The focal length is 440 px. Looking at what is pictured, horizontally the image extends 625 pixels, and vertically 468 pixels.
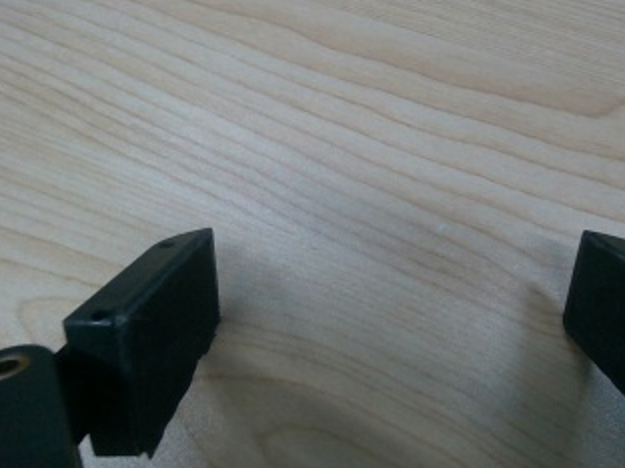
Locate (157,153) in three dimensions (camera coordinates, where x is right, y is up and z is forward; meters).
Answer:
(-0.044, 0.023, 0.129)

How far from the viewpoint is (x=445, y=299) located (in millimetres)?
102

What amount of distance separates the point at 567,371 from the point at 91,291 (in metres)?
0.114

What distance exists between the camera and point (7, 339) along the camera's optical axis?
0.106 metres

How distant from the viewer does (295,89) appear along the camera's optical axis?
0.137 m

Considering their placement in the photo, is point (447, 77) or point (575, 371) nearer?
point (575, 371)

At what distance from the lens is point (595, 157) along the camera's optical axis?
117 mm

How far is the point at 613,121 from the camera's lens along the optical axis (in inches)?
4.81

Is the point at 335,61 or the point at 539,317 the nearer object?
the point at 539,317

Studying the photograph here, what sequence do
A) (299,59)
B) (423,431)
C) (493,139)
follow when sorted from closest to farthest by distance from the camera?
(423,431) < (493,139) < (299,59)

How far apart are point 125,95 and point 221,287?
0.242 feet

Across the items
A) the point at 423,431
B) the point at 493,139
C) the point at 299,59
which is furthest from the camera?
the point at 299,59

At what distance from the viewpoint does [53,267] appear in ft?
0.375

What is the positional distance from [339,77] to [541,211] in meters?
0.073

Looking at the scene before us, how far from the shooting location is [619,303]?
0.072 metres

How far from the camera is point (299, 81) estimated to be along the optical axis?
0.138m

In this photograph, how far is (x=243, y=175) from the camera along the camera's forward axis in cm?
12.3

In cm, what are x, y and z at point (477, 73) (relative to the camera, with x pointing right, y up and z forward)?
(5.3, 5.2, 13.5)

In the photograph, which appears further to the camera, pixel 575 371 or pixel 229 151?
pixel 229 151

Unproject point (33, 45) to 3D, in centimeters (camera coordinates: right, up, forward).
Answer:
(-9.4, 6.4, 15.5)

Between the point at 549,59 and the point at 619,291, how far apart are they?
0.314 feet

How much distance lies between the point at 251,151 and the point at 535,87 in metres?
0.090
